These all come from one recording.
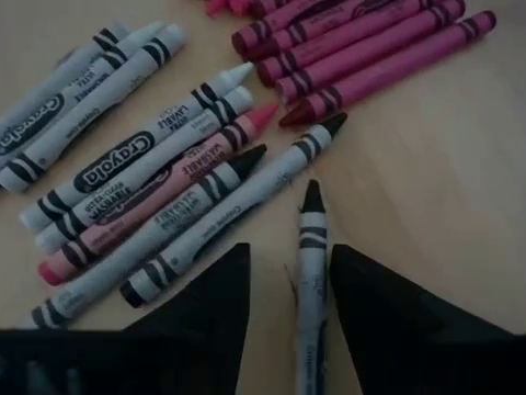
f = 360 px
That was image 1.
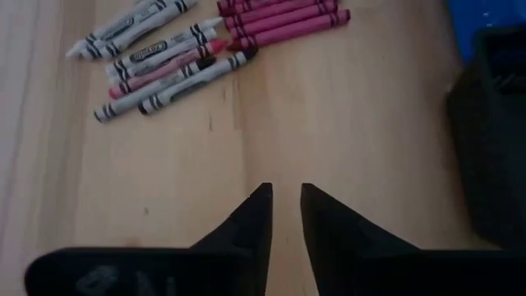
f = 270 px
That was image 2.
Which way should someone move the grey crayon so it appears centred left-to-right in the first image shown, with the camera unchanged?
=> Right
